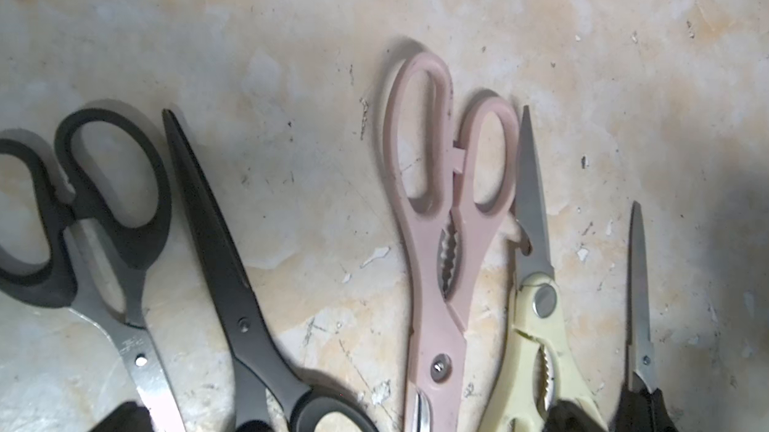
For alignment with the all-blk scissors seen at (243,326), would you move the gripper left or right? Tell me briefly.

Left, no doubt.

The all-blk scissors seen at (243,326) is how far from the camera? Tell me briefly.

Estimated at 14.7 cm.

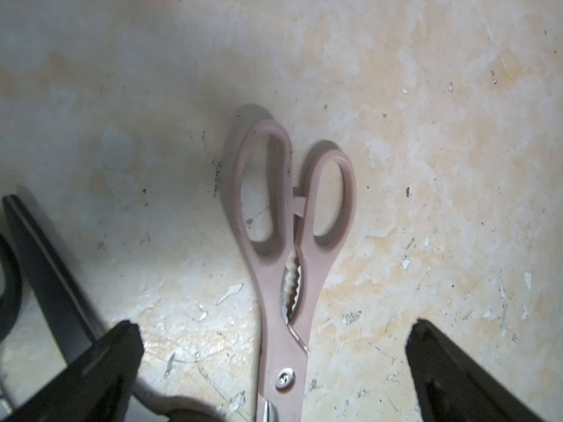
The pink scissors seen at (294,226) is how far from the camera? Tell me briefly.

Estimated at 15.4 cm.

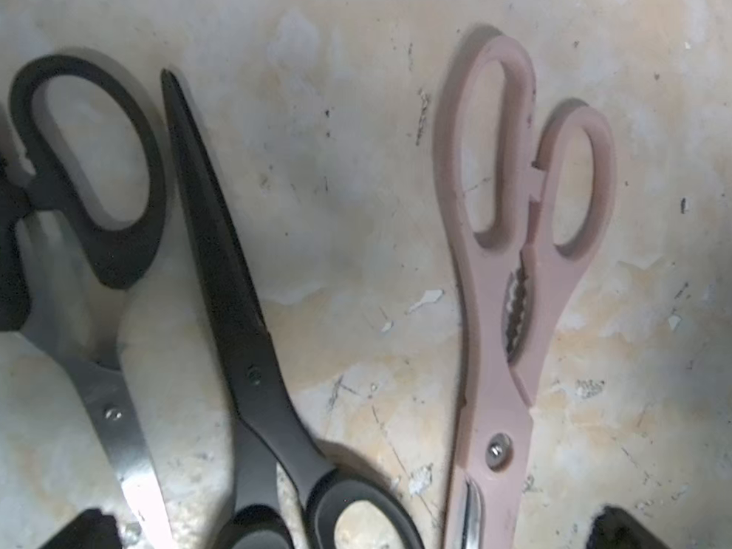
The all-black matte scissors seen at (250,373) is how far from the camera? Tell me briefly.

Estimated at 13.0 cm.

